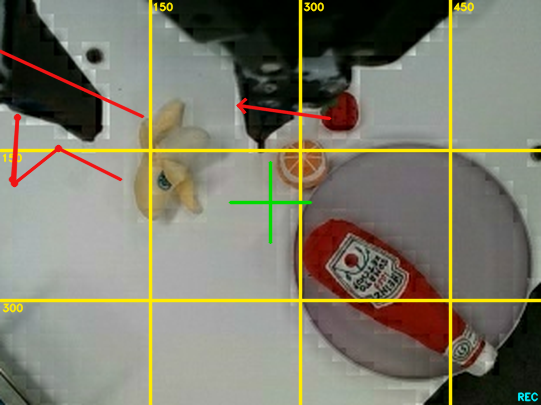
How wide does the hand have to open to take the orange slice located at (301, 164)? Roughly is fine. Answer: 2 inches
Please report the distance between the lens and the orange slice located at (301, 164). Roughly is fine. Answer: 21 inches
